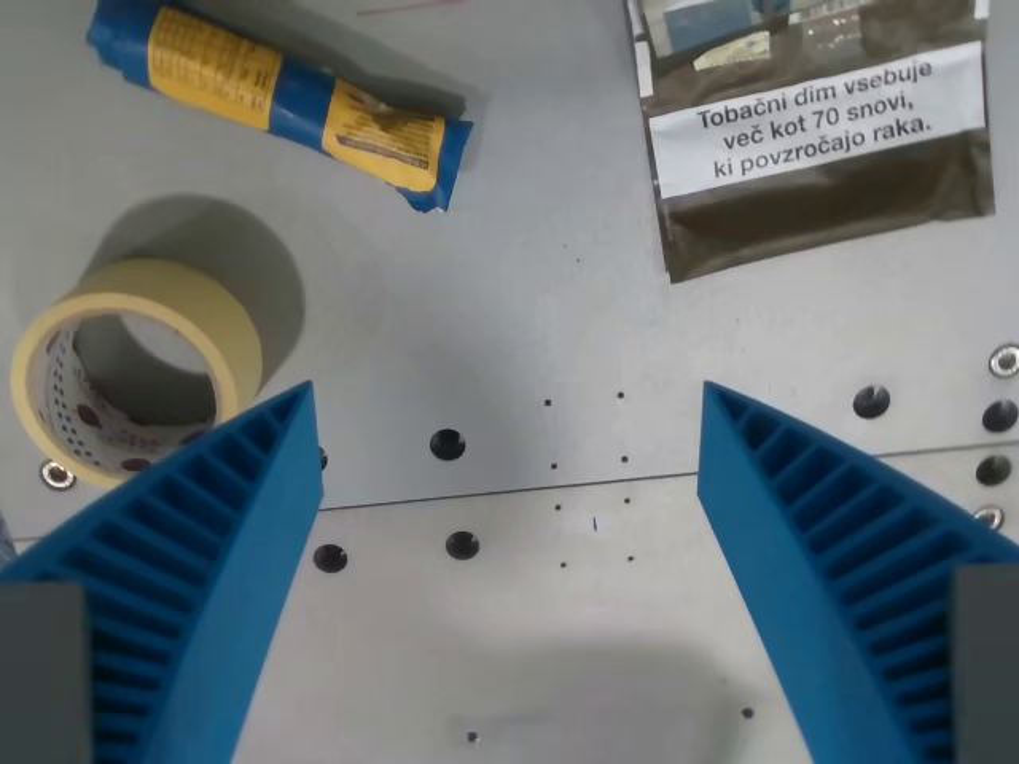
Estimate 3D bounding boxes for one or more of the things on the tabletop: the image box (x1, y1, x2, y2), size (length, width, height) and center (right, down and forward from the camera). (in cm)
masking tape roll: [11, 259, 263, 487], [9.3, 8.3, 5.5], [-16.4, -0.7, 43.3] cm

